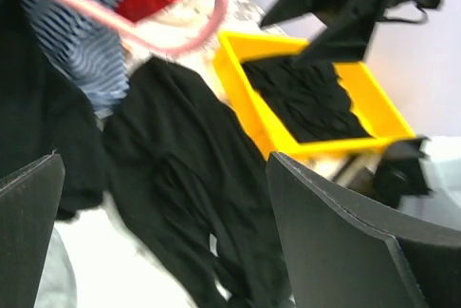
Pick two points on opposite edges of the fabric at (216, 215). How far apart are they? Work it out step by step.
Actual size ≈ 30.6 cm
Opposite edges: (124, 99), (278, 293)
Apparent size = √((278 − 124)² + (293 − 99)²) = 248 px
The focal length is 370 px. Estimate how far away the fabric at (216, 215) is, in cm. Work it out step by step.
Depth = focal length × actual size / apparent size = 370 × 30.6 / 248 = 45.7 cm
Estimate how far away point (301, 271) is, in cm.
10.7
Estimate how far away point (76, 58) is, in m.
0.410
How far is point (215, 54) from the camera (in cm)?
65.9
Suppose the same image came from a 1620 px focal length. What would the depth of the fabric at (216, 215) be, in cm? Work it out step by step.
Depth = focal length × actual size / apparent size = 1620 × 30.6 / 248 = 199.9 cm
